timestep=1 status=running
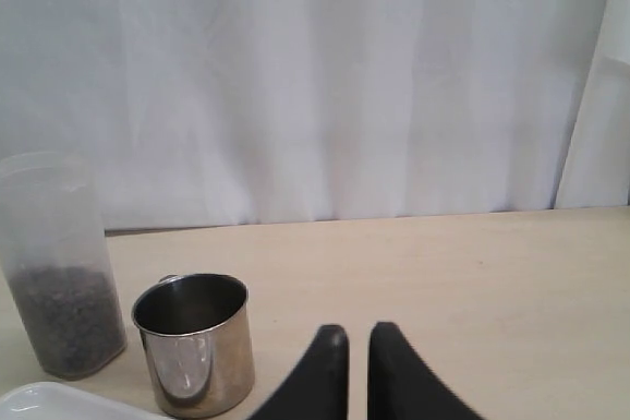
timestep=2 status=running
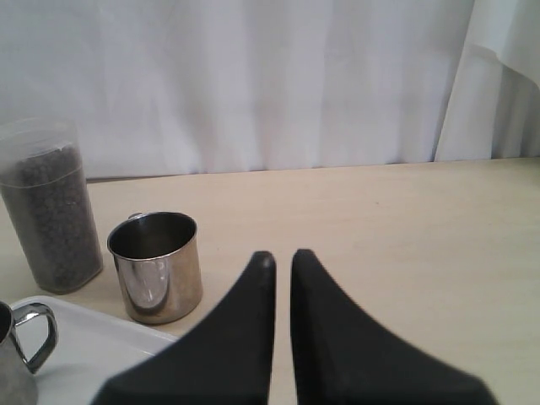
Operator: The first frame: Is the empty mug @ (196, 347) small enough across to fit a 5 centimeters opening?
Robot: no
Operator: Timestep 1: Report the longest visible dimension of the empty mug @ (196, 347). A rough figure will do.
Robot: Measured along its longest side, the empty mug @ (196, 347) is about 11 centimeters.
